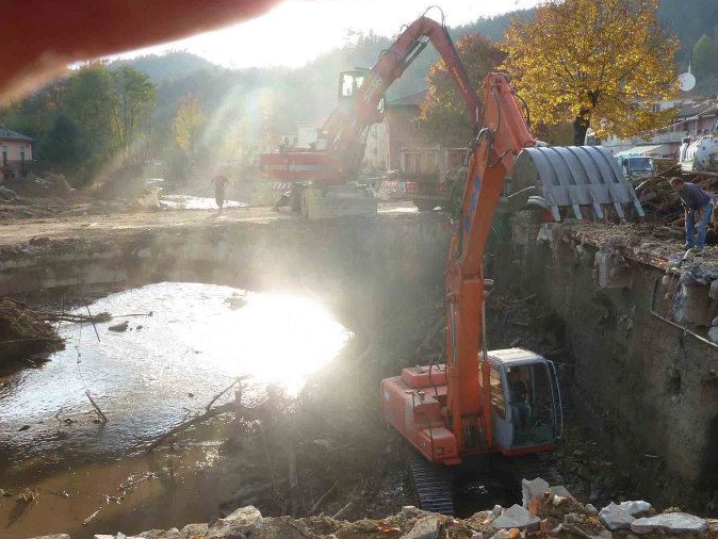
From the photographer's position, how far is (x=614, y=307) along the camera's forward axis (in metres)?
12.1

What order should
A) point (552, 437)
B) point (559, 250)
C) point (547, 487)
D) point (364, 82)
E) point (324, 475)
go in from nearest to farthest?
point (547, 487), point (552, 437), point (324, 475), point (559, 250), point (364, 82)

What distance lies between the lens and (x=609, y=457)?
37.1 feet

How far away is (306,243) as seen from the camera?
19079 millimetres

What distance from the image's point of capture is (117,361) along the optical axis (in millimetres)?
17040

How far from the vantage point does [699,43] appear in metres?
64.1

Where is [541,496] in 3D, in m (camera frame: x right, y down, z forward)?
(1.84, 2.29, 6.57)

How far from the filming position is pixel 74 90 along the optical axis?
156 ft

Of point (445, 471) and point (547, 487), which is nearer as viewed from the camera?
point (547, 487)

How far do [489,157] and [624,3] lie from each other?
16.6 metres

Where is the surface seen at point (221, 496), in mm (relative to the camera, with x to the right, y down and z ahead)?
(-2299, 3807, 11175)

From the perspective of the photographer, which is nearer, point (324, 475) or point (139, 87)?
point (324, 475)

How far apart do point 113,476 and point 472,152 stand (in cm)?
851

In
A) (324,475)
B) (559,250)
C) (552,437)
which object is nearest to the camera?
(552,437)

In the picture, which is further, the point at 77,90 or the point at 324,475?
the point at 77,90

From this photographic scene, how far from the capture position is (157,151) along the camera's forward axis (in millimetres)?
62461

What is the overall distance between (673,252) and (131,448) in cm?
1043

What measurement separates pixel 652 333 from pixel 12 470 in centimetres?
1156

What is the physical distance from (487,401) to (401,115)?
3994 centimetres

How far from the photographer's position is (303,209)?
67.1 ft

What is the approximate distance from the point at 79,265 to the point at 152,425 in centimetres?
478

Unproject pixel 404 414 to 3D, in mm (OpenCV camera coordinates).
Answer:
(689, 2202, 10005)

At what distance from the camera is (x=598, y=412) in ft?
39.9
